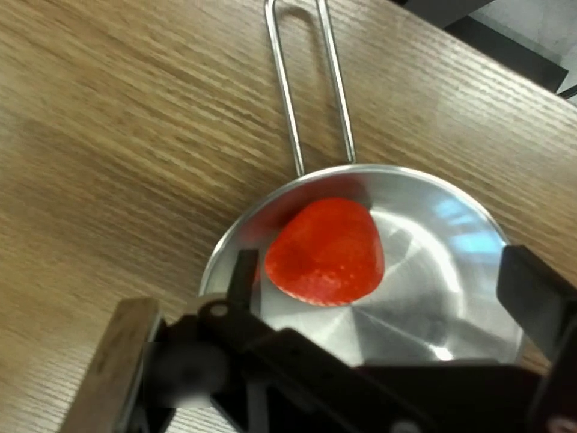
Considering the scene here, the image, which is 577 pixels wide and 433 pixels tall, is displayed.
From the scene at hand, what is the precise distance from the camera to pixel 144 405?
83 millimetres

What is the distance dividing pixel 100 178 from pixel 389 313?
0.14 m

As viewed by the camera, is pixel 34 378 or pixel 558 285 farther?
pixel 34 378

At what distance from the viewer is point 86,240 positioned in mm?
195

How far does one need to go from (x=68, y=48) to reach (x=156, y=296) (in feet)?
0.36

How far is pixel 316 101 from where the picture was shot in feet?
0.60

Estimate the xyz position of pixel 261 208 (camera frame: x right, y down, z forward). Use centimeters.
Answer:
(-1.0, -0.3, 17.3)

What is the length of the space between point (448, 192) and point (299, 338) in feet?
0.35

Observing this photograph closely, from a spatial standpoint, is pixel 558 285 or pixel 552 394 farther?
pixel 558 285

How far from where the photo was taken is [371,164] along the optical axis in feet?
0.57

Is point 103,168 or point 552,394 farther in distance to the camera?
point 103,168

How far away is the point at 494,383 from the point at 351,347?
11.7 cm

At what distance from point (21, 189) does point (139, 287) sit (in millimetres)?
64

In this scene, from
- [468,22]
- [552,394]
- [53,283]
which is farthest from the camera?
[468,22]

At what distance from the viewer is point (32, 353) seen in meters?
0.21

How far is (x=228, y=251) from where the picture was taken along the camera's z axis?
179 mm

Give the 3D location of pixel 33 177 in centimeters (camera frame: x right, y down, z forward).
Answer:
(-10.7, -1.7, 18.8)

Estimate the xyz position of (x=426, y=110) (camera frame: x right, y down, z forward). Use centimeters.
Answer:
(5.8, -4.5, 18.4)

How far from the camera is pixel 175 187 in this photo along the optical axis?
0.628 ft

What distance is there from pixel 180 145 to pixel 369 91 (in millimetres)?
82

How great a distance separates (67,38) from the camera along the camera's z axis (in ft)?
0.58

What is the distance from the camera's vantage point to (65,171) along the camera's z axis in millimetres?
188

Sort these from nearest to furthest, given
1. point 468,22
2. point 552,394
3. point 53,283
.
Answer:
point 552,394 → point 53,283 → point 468,22
